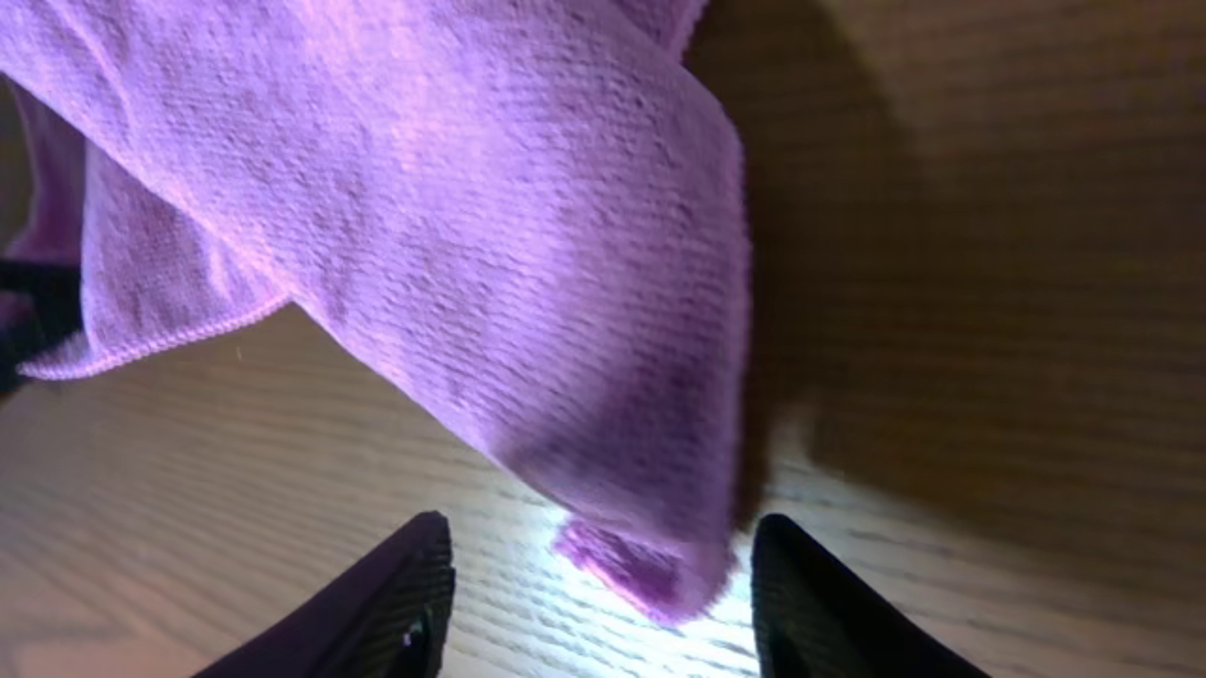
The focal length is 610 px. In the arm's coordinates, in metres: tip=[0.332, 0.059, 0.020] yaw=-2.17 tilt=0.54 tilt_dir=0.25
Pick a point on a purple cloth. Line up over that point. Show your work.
Purple cloth: pixel (441, 170)
Spot straight below the gripper: (636, 521)
Gap right in the image ≈ -0.039 m
Gap up in the image ≈ 0.064 m
Image right, in the arm's axes = (cos(yaw), sin(yaw)) = (cos(-2.17), sin(-2.17)) = (-0.564, -0.826)
Image up, in the arm's axes = (-sin(yaw), cos(yaw)) = (0.826, -0.564)
Move = gap right × image right + gap up × image up = -0.039 × (-0.564, -0.826) + 0.064 × (0.826, -0.564) = (0.075, -0.004) m
Goal = tip + move = (0.332, 0.059) + (0.075, -0.004) = (0.407, 0.055) m
Distance to move = √(0.075² + (-0.004)²) = 0.075 m
Lined up to begin with (within 0.02 m)? 0.075 ≥ 0.02, so no
